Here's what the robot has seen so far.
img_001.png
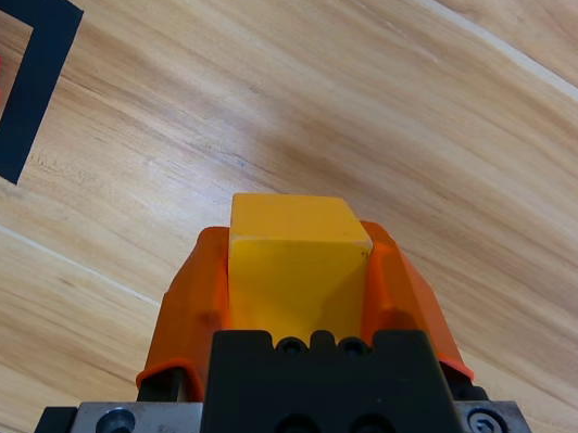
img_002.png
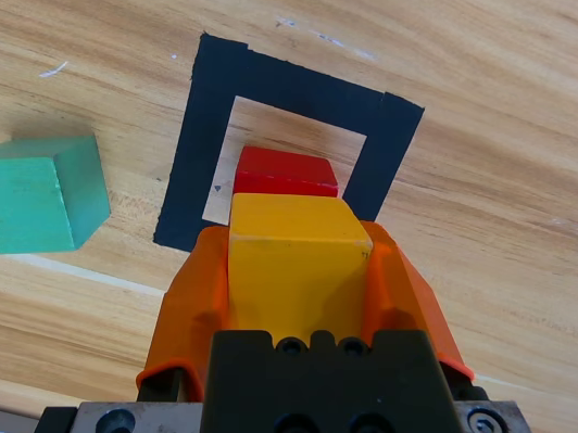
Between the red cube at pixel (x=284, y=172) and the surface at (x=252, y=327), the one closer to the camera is the surface at (x=252, y=327).
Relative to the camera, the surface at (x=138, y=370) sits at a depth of 24.6 centimetres.
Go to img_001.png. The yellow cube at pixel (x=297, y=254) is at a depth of 12.1 centimetres.
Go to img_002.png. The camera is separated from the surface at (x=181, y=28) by 17.6 centimetres.
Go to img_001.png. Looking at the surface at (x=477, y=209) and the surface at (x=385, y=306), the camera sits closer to the surface at (x=385, y=306).
